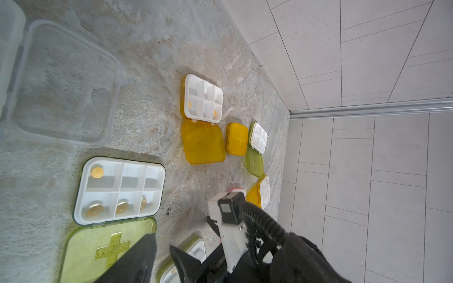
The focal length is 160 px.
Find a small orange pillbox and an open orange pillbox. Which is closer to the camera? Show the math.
Small orange pillbox: pixel (236, 139), depth ≈ 36.2 cm
Open orange pillbox: pixel (203, 98), depth ≈ 26.9 cm
Depths: 26.9 < 36.2
Closer to the camera: open orange pillbox
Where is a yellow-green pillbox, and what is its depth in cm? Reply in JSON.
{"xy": [120, 191], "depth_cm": 18.9}
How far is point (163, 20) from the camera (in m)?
0.222
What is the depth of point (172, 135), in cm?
24.6
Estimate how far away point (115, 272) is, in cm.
6.3
